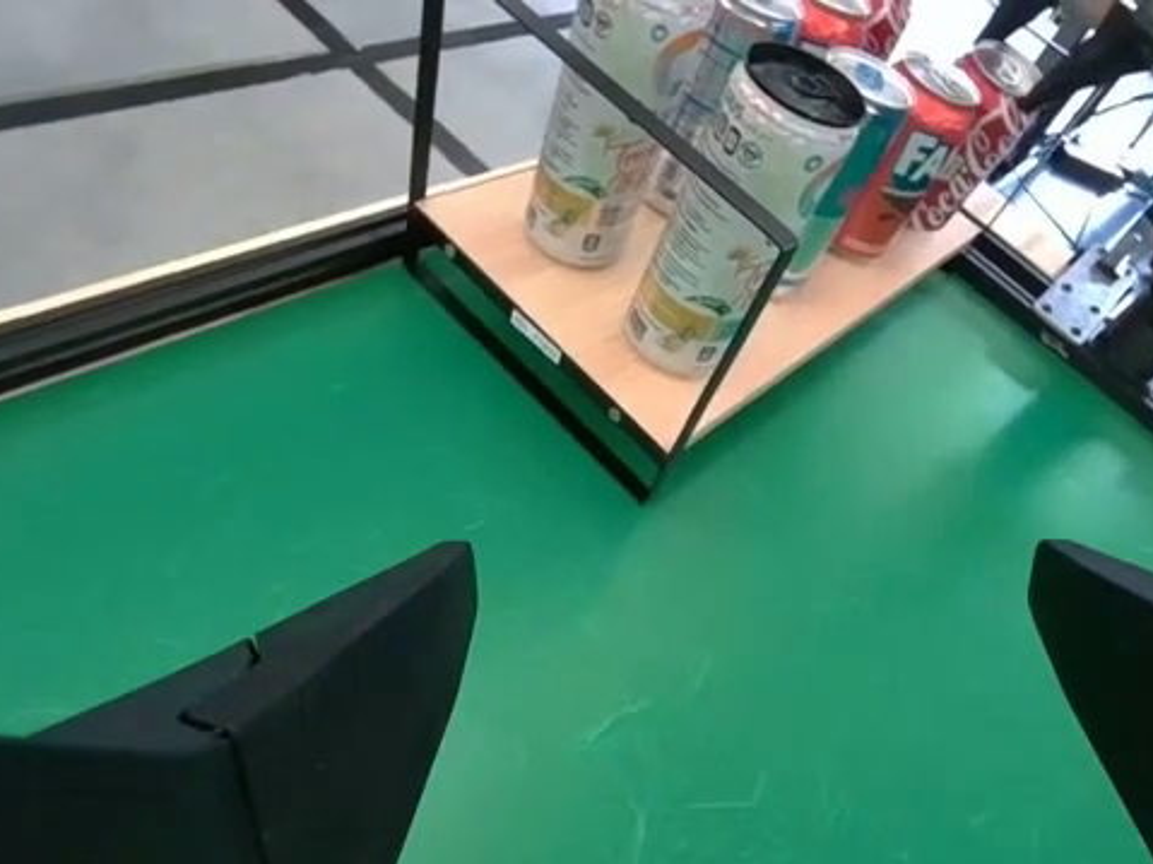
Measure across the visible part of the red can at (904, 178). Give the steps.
Actual span ≈ 12.5 cm
Edge pixels: (877, 254), (946, 64)
Span in pixels = √((946 - 877)² + (254 - 64)²) = 202 px
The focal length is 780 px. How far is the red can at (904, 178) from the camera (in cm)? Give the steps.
Distance from the camera = focal length × actual span / span in pixels = 780 × 12.5 / 202 = 48.3 cm
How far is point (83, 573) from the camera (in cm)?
30.6
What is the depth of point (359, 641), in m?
0.076
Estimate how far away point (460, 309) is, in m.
0.450
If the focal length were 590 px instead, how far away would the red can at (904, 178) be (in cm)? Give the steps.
Distance from the camera = focal length × actual span / span in pixels = 590 × 12.5 / 202 = 36.5 cm
